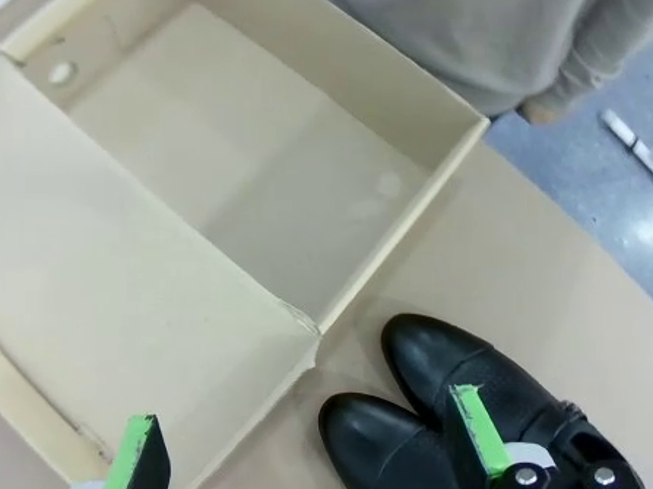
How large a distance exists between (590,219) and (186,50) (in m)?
1.279

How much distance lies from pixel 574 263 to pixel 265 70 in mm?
330

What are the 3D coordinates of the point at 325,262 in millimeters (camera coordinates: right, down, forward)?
(-1, 14, 433)

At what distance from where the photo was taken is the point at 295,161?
1.496 ft

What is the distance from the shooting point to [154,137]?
17.96 inches

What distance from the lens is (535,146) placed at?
56.77 inches

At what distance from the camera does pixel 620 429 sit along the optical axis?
1.308 ft

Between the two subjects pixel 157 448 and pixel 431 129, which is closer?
pixel 157 448

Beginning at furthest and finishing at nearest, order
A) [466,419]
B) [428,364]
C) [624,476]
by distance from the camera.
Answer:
1. [428,364]
2. [466,419]
3. [624,476]

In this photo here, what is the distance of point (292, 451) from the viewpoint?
0.395 m

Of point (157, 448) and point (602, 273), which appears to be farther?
point (602, 273)

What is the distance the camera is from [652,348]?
41.7 cm

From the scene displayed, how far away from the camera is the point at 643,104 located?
4.932 ft

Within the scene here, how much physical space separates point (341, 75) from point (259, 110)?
0.083 m

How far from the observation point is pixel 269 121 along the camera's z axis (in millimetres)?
464

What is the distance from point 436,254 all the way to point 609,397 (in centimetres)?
20.1

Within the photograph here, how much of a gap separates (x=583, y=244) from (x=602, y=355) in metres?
0.099

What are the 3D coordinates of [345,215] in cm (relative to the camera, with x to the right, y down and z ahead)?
(1.6, -2.4, 44.4)

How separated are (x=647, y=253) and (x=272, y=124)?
1.346 m

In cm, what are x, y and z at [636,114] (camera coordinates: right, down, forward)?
(100.6, -41.3, 149.4)

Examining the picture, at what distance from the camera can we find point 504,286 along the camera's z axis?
43.0 centimetres

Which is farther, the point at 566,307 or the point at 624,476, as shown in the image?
the point at 566,307

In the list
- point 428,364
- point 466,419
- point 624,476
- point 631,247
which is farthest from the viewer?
point 631,247
